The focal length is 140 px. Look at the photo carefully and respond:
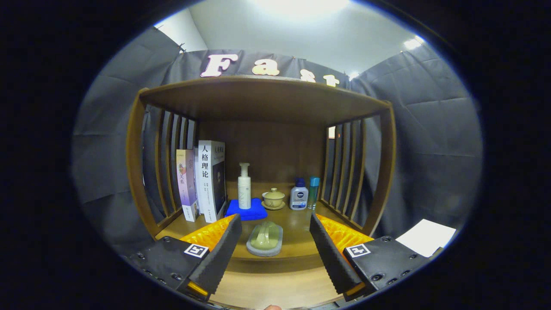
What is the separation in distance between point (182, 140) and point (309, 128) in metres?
0.485

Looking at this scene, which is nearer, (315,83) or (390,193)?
(315,83)

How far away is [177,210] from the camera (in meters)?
0.338

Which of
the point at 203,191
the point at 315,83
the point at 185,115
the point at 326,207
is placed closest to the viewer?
the point at 315,83

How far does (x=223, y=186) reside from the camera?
467mm

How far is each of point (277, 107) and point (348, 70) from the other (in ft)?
5.214

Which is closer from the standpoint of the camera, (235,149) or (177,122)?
(177,122)

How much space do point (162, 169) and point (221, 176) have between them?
0.653 ft

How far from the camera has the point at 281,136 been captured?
1.810 ft

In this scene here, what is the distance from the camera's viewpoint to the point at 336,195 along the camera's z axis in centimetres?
45.2

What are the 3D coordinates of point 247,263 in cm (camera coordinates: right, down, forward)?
(-6.3, 24.0, 20.6)

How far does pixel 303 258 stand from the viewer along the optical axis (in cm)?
22.9

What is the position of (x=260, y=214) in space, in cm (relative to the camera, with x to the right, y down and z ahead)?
(-5.9, 19.2, 41.1)

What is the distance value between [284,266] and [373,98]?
0.441 metres

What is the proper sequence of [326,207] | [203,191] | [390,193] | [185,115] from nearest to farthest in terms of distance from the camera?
[203,191], [185,115], [326,207], [390,193]

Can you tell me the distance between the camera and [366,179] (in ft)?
2.966

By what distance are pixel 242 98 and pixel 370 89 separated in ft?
4.228

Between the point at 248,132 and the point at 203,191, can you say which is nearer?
the point at 203,191

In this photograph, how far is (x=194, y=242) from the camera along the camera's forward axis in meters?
0.075

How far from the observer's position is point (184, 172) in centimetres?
30.5

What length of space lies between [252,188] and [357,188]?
39.0 cm

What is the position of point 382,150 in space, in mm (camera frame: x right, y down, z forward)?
(233, -26, 253)

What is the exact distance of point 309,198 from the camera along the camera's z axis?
1.648ft
